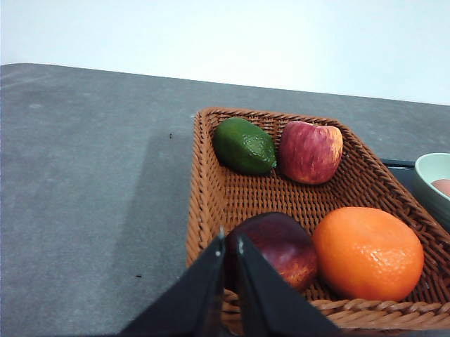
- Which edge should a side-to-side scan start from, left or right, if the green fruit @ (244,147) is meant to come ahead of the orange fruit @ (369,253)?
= left
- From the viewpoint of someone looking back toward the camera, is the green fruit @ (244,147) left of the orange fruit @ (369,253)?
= no
